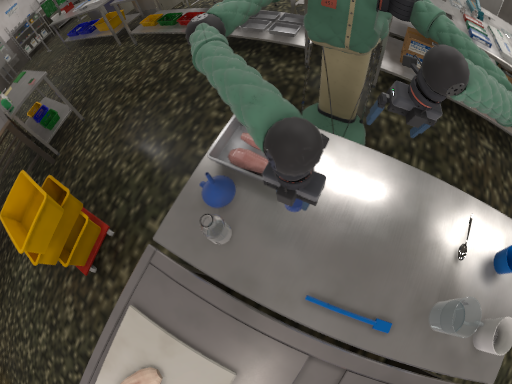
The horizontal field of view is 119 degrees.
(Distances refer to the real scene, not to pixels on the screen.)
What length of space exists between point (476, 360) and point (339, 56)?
4.920 feet

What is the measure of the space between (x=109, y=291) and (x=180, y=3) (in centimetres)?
479.8

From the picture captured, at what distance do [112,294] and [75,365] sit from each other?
2.743 feet

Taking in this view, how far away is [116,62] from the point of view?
2.925 metres

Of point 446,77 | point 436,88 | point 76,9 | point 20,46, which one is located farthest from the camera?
point 20,46

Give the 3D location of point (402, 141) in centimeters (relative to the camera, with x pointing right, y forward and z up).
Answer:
(118.9, 172.7, 41.0)

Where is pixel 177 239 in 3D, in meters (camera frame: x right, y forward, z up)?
(-0.252, 0.753, -0.153)

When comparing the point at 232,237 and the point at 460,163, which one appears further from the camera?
the point at 460,163

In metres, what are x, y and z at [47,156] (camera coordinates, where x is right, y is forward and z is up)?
(-2.445, 2.138, 0.416)

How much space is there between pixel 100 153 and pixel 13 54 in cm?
791.0

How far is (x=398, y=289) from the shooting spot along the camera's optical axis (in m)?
0.592

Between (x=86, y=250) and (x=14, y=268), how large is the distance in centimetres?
161.0

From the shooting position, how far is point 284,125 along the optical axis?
1.064ft

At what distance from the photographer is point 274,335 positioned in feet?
1.951

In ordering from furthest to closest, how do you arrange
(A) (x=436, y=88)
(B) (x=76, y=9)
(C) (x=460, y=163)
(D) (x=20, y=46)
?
(D) (x=20, y=46)
(B) (x=76, y=9)
(C) (x=460, y=163)
(A) (x=436, y=88)

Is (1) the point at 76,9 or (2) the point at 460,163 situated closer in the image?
(2) the point at 460,163

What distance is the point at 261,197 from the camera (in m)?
0.773

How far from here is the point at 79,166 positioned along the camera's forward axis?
7.006ft

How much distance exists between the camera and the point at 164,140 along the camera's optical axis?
6.751 feet

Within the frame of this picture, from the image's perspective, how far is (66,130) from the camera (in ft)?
8.087

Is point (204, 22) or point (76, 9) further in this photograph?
point (76, 9)

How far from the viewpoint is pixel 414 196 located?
696 mm

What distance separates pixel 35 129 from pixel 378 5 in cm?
377.8
